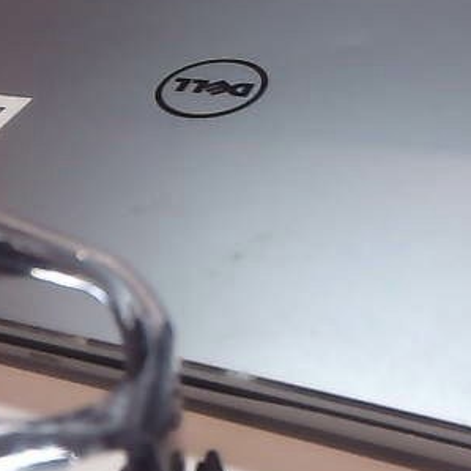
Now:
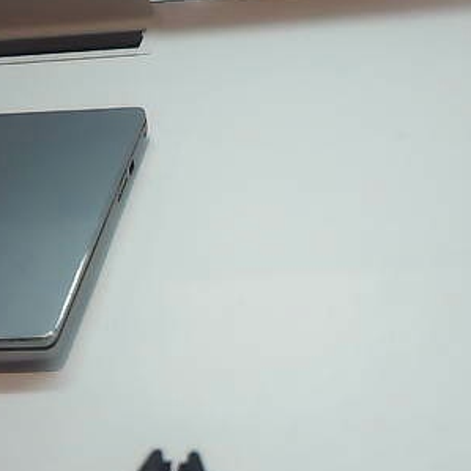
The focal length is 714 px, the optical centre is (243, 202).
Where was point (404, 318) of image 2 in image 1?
out of view
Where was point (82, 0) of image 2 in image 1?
out of view
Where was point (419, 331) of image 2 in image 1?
out of view
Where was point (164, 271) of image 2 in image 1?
out of view
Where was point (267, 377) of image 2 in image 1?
out of view
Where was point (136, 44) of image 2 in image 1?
out of view
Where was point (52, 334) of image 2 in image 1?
out of view
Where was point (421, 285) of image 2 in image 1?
out of view
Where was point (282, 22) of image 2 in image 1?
out of view
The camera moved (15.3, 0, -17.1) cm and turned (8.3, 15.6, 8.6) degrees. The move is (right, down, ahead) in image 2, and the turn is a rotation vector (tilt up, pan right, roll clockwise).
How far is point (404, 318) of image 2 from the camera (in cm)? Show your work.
In image 1: out of view, so can't triangulate
Estimated depth ≈ 32.1 cm
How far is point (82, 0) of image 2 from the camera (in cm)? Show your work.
In image 1: out of view, so can't triangulate
Estimated depth ≈ 71.9 cm
